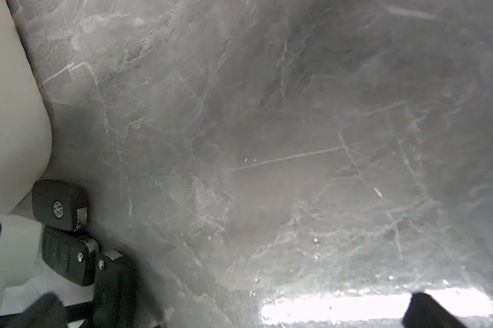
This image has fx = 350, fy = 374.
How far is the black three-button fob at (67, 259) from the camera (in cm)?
27.0
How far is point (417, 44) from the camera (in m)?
0.150
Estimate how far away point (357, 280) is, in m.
0.166
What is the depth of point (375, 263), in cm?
16.1
